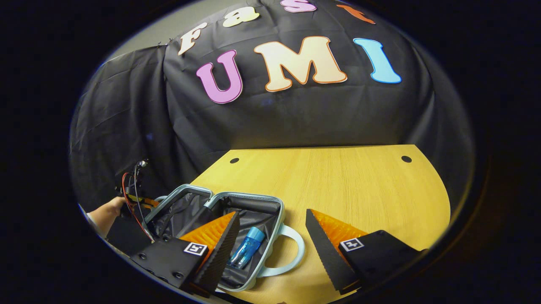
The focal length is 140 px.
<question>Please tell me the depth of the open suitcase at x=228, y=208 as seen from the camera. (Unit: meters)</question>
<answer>0.375</answer>
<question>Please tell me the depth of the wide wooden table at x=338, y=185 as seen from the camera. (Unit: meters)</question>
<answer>0.403</answer>
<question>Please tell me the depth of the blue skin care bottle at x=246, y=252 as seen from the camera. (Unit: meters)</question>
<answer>0.238</answer>
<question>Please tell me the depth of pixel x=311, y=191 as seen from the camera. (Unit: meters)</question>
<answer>0.412</answer>
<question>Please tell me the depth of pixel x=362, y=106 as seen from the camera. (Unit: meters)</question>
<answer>0.469</answer>
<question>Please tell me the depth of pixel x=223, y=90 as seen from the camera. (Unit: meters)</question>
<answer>0.586</answer>
